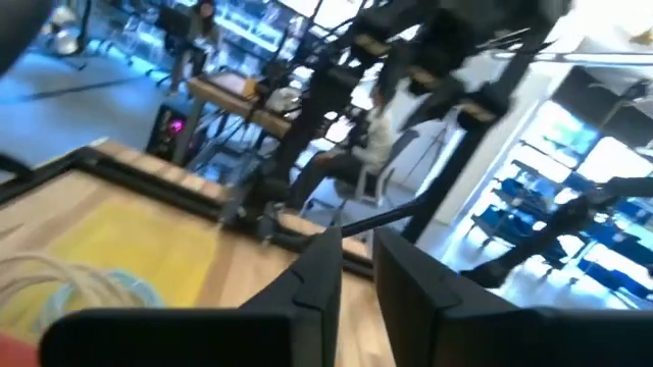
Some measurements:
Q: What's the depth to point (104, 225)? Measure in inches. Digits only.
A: 22.3
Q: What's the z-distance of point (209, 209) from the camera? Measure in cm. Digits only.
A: 74.0
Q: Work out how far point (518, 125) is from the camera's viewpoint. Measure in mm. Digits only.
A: 4238
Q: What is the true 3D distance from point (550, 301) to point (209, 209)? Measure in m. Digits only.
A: 4.388
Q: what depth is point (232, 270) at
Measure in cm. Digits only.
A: 62.3
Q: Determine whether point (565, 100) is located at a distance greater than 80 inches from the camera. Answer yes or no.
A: Yes.
